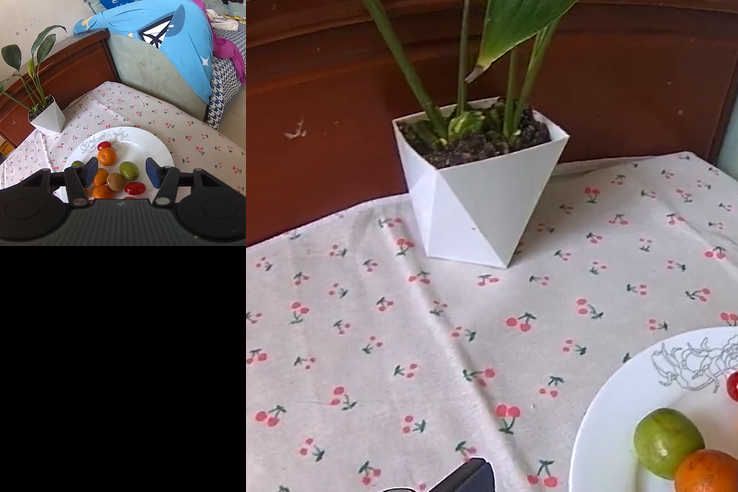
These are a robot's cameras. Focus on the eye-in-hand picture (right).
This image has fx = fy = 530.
1. Estimate how far from the lens the plate at 618,488 is.
212 mm
2. Please identify which of the point at 374,177 and the potted plant at 484,183 is nearest the camera.
the potted plant at 484,183
3. Which object, the point at 316,356 or the point at 556,450, has more distance to the camera?
the point at 316,356
4. I want to know how far the point at 614,199 is from the camera.
415 mm
5. What is the direct line distance between the plate at 618,488 and the potted plant at 484,183?
180 mm
6. What's the z-distance of the point at 277,26 from the camera?
277 mm
7. Work out how far the point at 351,289 is from the camera's viewpoint.
338 mm
8. Compute the depth of the point at 650,105 in camera coordinates.
434 mm
